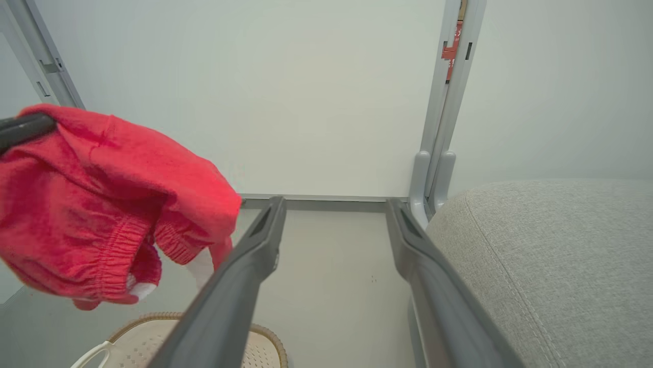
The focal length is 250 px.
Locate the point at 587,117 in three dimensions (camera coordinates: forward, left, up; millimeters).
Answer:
(582, -640, 161)

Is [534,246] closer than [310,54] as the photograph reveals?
Yes

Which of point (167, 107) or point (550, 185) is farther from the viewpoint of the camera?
point (167, 107)

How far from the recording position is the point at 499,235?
28.5cm

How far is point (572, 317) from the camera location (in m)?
0.197

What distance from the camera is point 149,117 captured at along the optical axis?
0.691m

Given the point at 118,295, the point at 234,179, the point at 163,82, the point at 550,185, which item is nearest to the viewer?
the point at 118,295

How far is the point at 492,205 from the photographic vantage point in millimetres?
326

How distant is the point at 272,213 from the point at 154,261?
0.138 meters

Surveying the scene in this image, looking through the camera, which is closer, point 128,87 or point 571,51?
point 571,51

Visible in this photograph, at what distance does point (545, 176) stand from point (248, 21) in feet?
2.821

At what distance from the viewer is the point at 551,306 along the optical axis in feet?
0.688

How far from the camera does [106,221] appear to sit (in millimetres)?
156

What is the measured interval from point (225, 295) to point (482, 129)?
2.379 ft

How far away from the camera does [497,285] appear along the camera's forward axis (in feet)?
0.826

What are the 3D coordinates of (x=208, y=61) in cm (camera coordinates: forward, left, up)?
(59.8, 28.1, 29.4)

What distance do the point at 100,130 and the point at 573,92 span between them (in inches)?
33.32

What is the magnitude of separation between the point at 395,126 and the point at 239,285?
0.638 m

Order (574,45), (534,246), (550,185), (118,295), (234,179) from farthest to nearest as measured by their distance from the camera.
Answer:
(234,179) → (574,45) → (550,185) → (534,246) → (118,295)

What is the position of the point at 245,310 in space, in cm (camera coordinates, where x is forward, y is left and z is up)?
(6.8, 2.2, -3.5)

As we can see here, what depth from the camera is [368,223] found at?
2.565ft

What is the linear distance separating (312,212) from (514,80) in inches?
25.33

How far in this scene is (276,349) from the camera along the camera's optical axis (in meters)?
0.361
